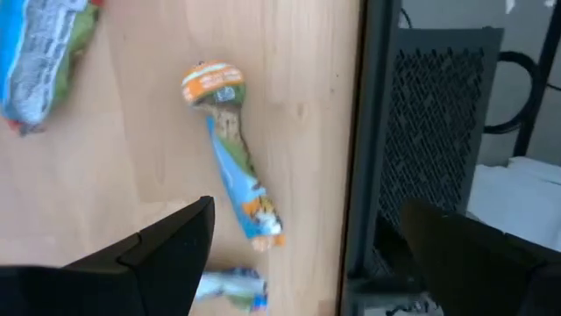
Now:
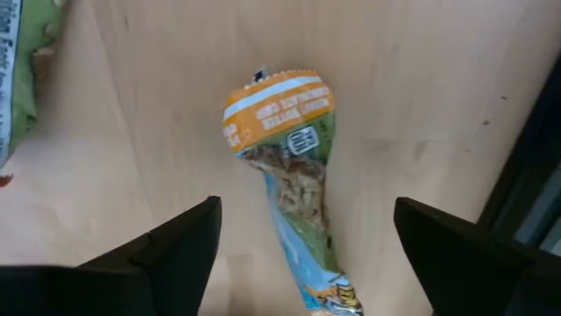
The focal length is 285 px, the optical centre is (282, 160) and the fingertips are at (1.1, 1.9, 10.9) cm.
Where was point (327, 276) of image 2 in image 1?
[249, 182]
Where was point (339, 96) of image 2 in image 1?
[248, 78]
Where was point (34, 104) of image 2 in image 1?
[67, 84]
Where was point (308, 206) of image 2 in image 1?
[231, 131]
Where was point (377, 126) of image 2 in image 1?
[273, 95]
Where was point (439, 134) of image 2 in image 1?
[309, 98]
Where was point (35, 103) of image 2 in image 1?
[68, 83]
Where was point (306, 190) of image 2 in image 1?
[229, 121]
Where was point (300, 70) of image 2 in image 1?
[223, 61]
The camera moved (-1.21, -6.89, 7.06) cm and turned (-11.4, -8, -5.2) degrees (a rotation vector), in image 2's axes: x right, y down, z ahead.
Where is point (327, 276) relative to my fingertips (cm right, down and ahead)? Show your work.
In image 1: (249, 182)
Lens distortion: small
Without the rotation = (249, 182) rotated by (11.4, 8, 5.2) degrees = (290, 124)
Shift in y = 124 - 276 = -152 px
Pixels from centre = 124 - 160 = -36 px
Depth = (focal length * move down - pixels from centre * move ahead) / shift = (285 * (-6.89) - (-36) * 7.06) / (-152) = (-1963.65 - (-254.16)) / (-152) = -1709.49 / (-152) = 11.2 cm
Right of the camera = (x - centre x) * depth / focal length = (327 - 282) * 11.2 / 285 = 1.8 cm
Down from the camera = (y - centre y) * depth / focal length = (276 - 160) * 11.2 / 285 = 4.6 cm
From the fingertips = (right, down, depth) - fingertips = (1.8, 4.6, 11.2) - (1.1, 1.9, 10.9) = (0.7, 2.7, 0.3) cm
Between the fingers? no
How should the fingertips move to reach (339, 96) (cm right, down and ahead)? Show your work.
In image 1: (248, 78)
Lens distortion: small
Without the rotation = (248, 78) rotated by (11.4, 8, 5.2) degrees = (298, 11)
Shift in y = 11 - 96 = -85 px
Pixels from centre = 11 - 160 = -149 px
Depth = (focal length * move down - pixels from centre * move ahead) / shift = (285 * (-6.89) - (-149) * 7.06) / (-85) = (-1963.65 - (-1051.94)) / (-85) = -911.71 / (-85) = 10.7 cm
Right of the camera = (x - centre x) * depth / focal length = (339 - 282) * 10.7 / 285 = 2.1 cm
Down from the camera = (y - centre y) * depth / focal length = (96 - 160) * 10.7 / 285 = -2.4 cm
From the fingertips = (right, down, depth) - fingertips = (2.1, -2.4, 10.7) - (1.1, 1.9, 10.9) = (1.0, -4.3, -0.2) cm
Between the fingers? no
